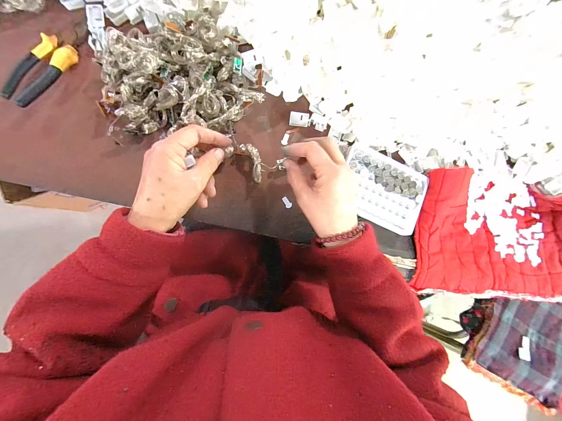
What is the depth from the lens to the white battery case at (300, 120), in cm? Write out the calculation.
Opposite edges: (289, 119), (310, 119)
Actual size parallel to the image plane ≈ 3.1 cm
Size in the image = 310 − 289 = 21 px
Focal length ≈ 240 px
Depth = focal length × actual size ÷ size in the image = 240 × 3.1 ÷ 21 = 35.4 cm
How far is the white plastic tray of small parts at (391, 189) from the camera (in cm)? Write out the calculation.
Opposite edges: (346, 158), (425, 195)
Actual size parallel to the image plane ≈ 12.8 cm
Size in the image = √((425 − 346)² + (195 − 158)²) = 87 px
Depth = focal length × actual size ÷ size in the image = 240 × 12.8 ÷ 87 = 35.3 cm
